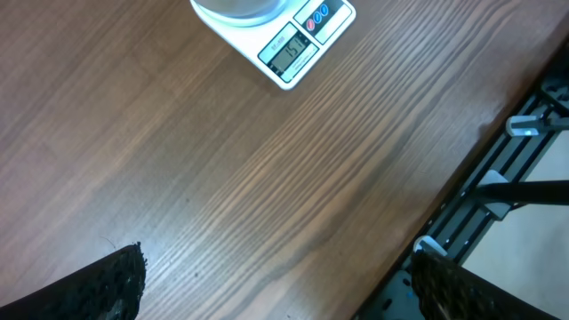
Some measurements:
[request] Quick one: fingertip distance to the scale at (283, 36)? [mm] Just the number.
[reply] 345
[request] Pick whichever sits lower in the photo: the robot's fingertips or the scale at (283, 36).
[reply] the robot's fingertips
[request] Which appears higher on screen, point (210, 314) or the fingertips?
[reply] the fingertips
